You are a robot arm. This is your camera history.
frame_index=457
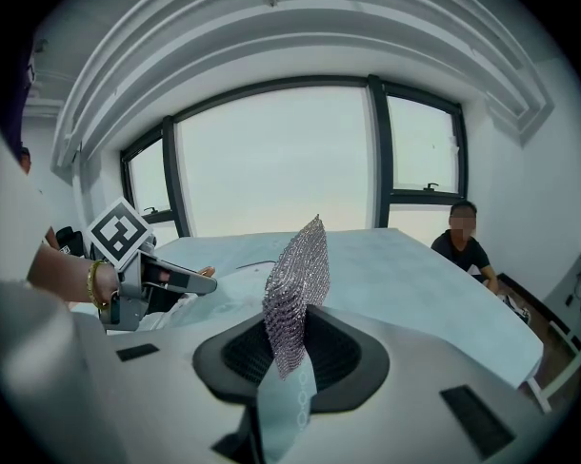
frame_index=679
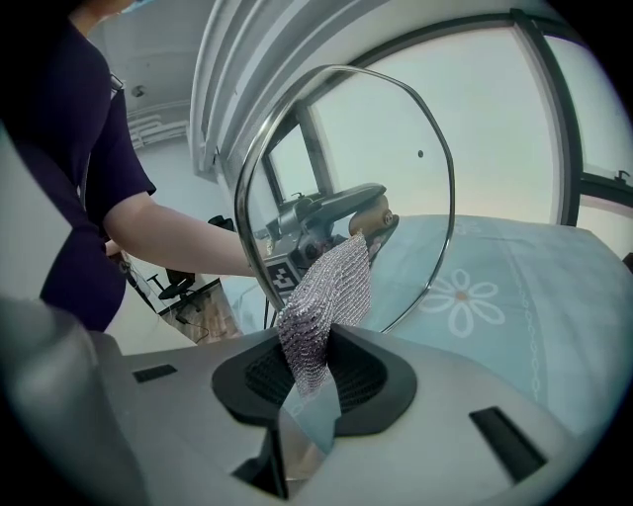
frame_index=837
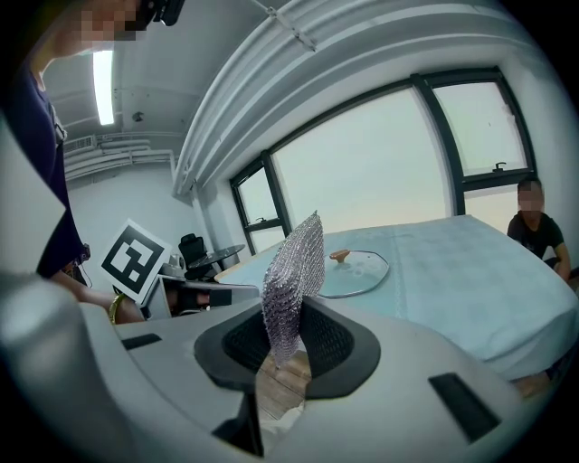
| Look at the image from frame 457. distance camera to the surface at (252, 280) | 37.3 cm. |
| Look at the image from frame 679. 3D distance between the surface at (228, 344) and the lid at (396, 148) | 116.9 cm. |
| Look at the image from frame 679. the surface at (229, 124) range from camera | 122.4 cm. |
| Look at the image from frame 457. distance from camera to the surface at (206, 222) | 119.9 cm. |
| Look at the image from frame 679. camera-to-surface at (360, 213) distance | 17.5 cm. |
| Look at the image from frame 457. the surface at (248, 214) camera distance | 113.3 cm. |
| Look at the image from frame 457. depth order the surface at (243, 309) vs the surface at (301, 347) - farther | The surface at (243, 309). |
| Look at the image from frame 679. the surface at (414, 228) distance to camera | 48.2 cm. |
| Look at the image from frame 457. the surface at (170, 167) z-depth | 98.2 cm. |
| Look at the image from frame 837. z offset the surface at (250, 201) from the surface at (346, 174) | 96.5 cm. |
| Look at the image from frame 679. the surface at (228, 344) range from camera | 6.5 cm. |
